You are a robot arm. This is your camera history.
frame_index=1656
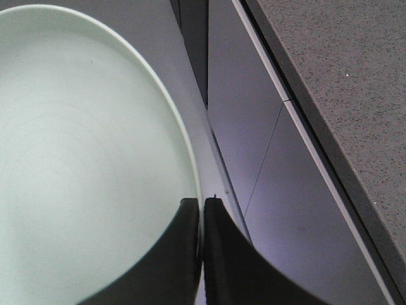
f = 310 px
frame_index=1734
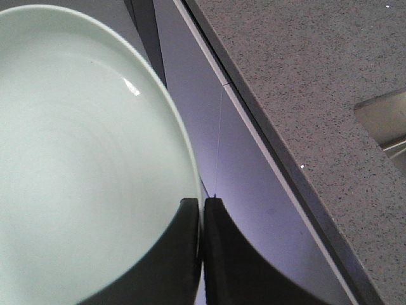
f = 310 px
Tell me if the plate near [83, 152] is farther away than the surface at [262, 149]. no
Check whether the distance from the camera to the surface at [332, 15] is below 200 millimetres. no
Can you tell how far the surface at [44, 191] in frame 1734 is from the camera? 158 millimetres
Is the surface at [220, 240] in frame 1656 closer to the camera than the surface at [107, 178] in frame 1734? yes
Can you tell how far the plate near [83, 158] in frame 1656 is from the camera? 153 millimetres
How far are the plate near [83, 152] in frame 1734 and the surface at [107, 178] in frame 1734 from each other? 18 millimetres
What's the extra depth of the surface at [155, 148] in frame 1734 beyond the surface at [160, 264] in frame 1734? 68 millimetres
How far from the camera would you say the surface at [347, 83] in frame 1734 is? 448 millimetres
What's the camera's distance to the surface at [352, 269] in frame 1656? 424 millimetres
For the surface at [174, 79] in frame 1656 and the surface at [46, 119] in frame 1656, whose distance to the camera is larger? the surface at [174, 79] in frame 1656
